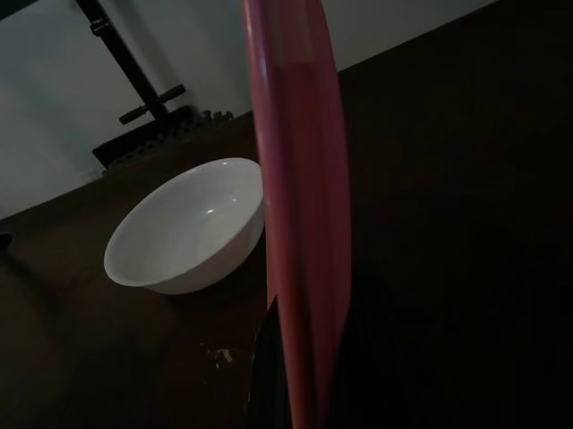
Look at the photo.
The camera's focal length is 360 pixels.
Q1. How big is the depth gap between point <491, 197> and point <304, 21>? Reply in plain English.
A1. Point <491, 197> sits deeper in the scene than point <304, 21>, by 16.0 centimetres.

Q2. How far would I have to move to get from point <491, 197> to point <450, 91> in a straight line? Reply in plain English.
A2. The direct distance between point <491, 197> and point <450, 91> works out to 16.1 centimetres.

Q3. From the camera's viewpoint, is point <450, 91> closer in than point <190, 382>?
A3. No.

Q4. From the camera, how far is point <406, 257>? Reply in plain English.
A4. The camera is separated from point <406, 257> by 22.4 centimetres.

